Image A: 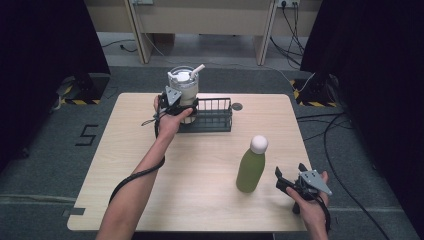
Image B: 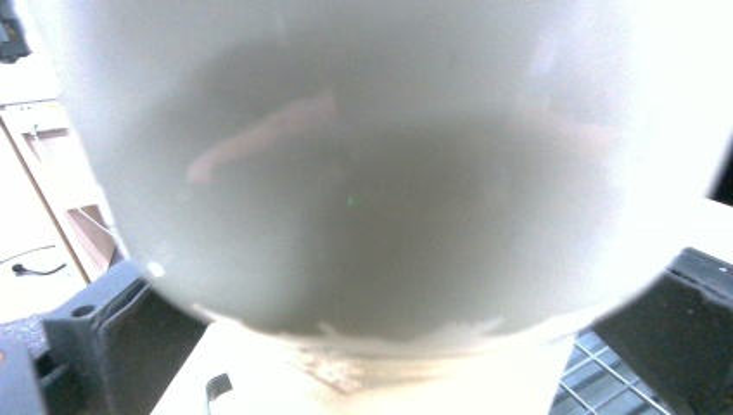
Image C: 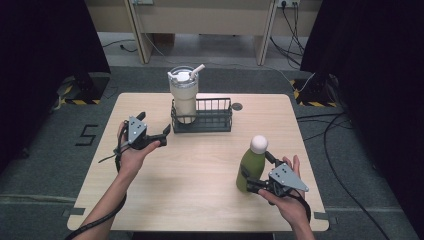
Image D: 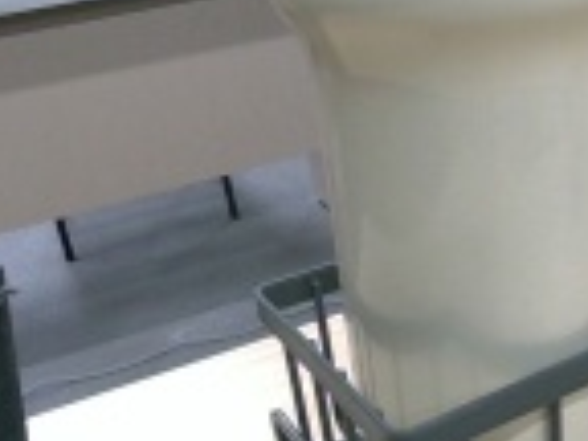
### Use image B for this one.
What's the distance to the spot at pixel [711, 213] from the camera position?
Estimated at 40.0 centimeters.

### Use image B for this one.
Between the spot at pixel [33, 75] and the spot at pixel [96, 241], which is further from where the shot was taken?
The spot at pixel [96, 241] sits farther back.

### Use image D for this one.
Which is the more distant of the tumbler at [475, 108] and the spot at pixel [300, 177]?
The spot at pixel [300, 177] lies farther out.

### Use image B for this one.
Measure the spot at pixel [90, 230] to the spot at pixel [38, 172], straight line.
Just about 27.8 centimeters.

